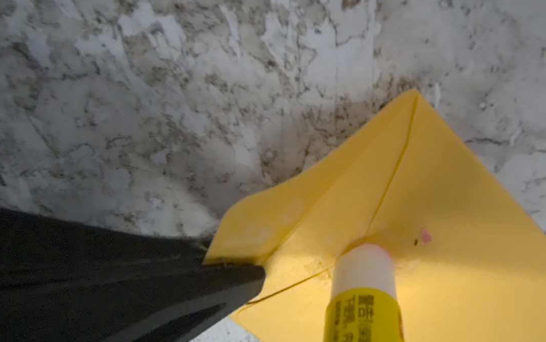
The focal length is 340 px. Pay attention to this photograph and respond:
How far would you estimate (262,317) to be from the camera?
0.135 m

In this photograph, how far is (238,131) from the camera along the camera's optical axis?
0.405 ft

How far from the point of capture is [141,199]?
14.2cm

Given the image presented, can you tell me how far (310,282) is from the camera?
0.123 metres

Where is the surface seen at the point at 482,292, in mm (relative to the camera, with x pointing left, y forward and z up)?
(-79, 111, -42)

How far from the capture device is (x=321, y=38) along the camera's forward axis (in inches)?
4.23

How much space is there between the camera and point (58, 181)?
0.486 ft

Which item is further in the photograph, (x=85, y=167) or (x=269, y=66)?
(x=85, y=167)

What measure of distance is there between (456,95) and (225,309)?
99 mm

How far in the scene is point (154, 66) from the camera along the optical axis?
125 mm

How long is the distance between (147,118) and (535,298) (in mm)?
153

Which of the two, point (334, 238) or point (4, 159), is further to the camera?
point (4, 159)

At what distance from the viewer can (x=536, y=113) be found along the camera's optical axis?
94 mm

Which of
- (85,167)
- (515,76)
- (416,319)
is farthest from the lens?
(85,167)

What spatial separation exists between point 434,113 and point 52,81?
0.126 metres

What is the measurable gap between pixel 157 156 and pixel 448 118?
10.2cm

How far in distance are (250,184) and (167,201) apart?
0.033 m

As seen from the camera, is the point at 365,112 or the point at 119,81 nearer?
the point at 365,112

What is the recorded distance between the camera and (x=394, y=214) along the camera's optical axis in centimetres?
10.8

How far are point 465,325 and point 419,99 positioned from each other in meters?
0.085

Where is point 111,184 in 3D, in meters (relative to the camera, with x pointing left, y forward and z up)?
(0.056, 0.143, -0.005)

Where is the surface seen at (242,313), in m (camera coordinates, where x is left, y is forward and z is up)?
(0.010, 0.136, -0.052)

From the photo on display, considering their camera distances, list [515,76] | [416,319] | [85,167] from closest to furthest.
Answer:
[515,76] < [416,319] < [85,167]
